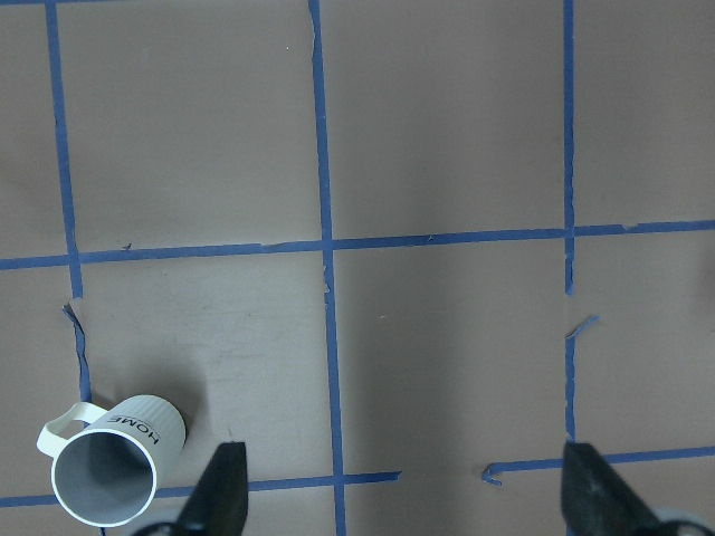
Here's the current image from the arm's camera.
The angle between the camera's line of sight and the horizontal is 84 degrees.
